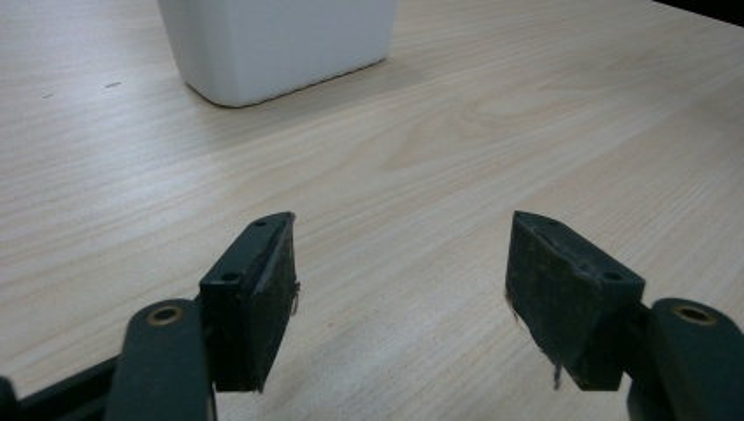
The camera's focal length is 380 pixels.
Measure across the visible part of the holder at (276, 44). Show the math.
True span ≈ 13.8 cm
Opposite edges: (174, 53), (386, 53)
Apparent span = 386 − 174 = 212 px
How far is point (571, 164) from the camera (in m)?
0.214
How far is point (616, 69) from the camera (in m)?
0.319
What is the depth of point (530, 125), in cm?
24.0
